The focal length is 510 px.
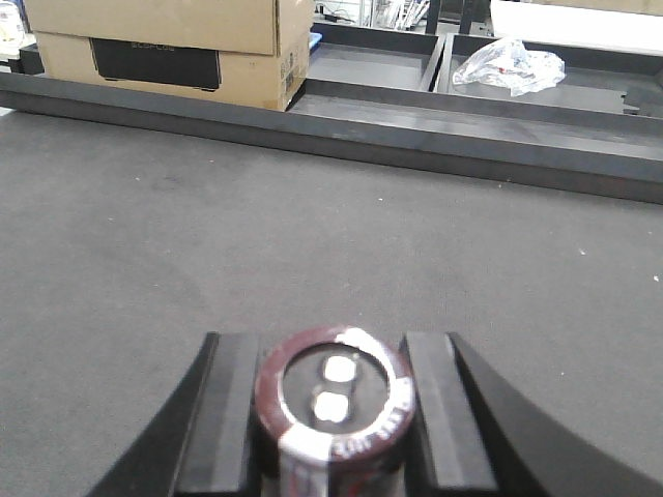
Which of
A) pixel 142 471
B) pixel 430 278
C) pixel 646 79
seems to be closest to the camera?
pixel 142 471

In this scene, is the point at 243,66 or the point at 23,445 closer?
the point at 23,445

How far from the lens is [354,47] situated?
5.619 feet

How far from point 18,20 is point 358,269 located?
1.089 m

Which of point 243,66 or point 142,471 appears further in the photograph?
point 243,66

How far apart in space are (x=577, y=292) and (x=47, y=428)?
622mm

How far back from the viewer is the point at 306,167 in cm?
90.5

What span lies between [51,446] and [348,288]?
356mm

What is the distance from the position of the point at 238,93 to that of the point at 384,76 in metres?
0.681

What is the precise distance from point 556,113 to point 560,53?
73.8 centimetres

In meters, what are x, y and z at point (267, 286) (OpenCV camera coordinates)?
(-0.086, 0.070, 0.653)

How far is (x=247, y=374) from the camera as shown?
98 mm

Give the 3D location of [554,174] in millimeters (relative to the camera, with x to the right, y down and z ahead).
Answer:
(370, -97, 870)

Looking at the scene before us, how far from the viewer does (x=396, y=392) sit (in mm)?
93

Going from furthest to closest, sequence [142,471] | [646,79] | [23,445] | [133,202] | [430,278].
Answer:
[646,79] → [133,202] → [430,278] → [23,445] → [142,471]

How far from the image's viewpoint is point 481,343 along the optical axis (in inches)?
23.31

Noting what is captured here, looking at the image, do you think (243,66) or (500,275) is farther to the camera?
(243,66)

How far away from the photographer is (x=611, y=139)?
3.418 ft

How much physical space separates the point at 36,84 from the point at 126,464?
106.5cm

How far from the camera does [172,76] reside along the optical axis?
35.64 inches

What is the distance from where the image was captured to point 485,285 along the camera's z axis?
2.211 ft

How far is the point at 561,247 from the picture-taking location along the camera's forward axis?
0.748 meters

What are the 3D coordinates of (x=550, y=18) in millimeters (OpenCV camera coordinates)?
(884, -880, 2127)
